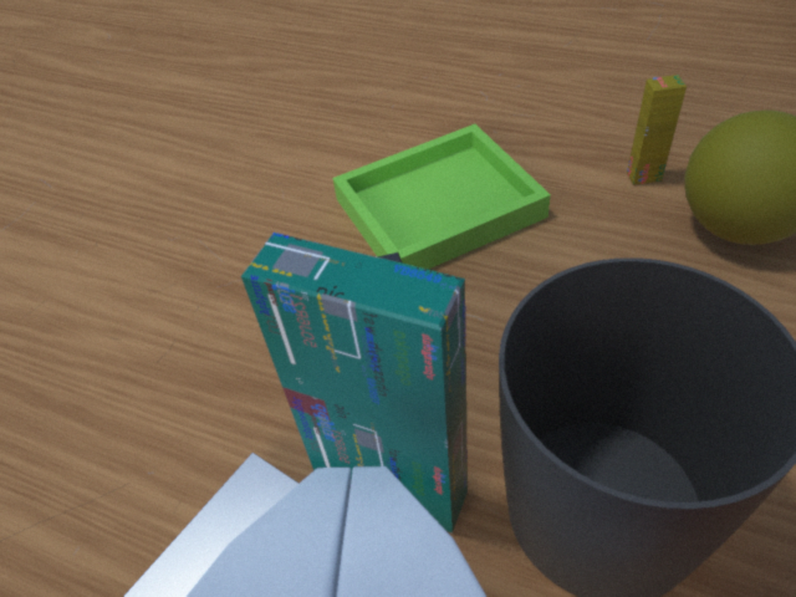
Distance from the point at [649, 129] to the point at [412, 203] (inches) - 4.7 inches
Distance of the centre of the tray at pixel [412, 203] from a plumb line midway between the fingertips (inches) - 7.7 inches
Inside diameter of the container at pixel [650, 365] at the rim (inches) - 3.0 inches
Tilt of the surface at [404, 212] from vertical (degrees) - 90 deg
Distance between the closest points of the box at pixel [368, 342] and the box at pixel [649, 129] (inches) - 7.5 inches
